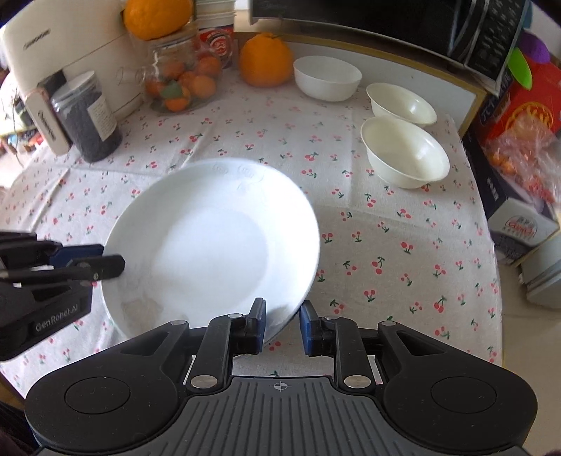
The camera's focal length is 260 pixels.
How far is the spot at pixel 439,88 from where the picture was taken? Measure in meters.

Close to 0.371 meters.

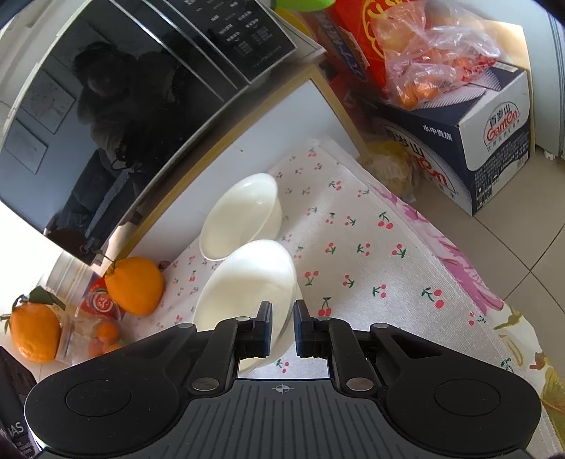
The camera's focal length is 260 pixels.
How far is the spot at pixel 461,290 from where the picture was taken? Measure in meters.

Close to 0.142 meters.

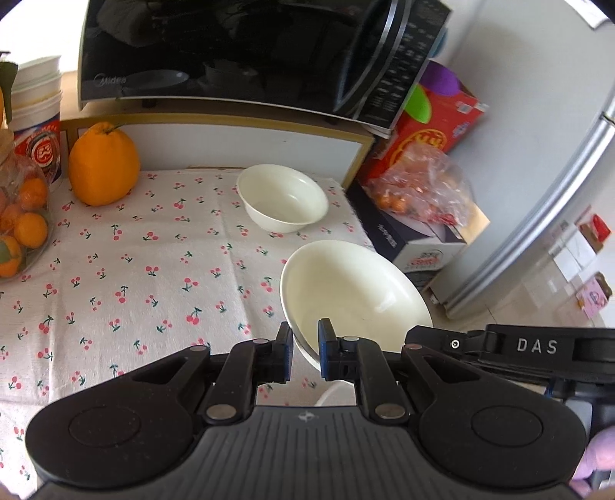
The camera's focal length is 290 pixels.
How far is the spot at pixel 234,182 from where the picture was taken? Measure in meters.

Close to 0.385 meters.

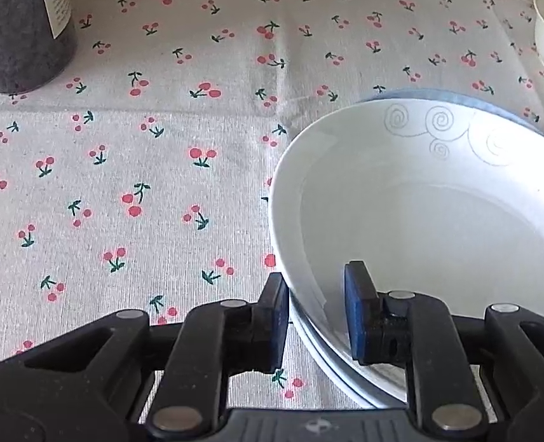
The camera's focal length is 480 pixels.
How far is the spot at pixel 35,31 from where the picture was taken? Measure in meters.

Close to 0.219 meters.

